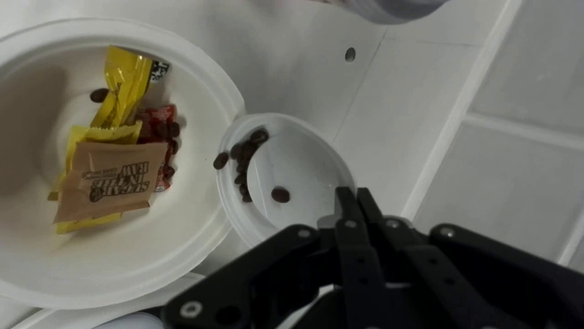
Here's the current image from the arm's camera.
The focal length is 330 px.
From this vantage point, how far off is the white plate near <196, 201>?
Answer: 9.3in
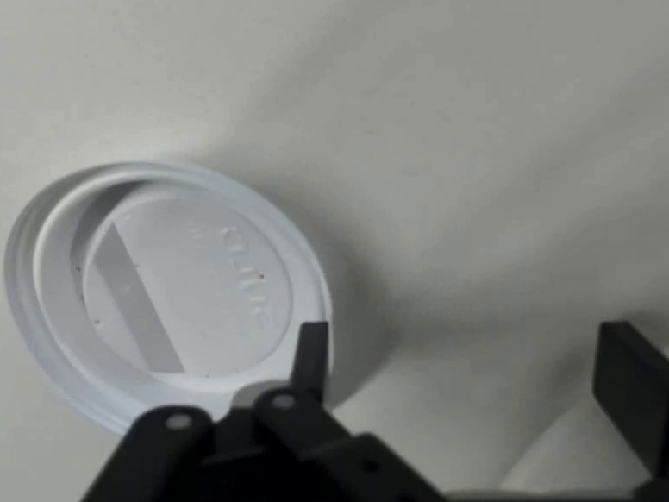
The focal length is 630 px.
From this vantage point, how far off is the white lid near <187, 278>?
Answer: 7.5in
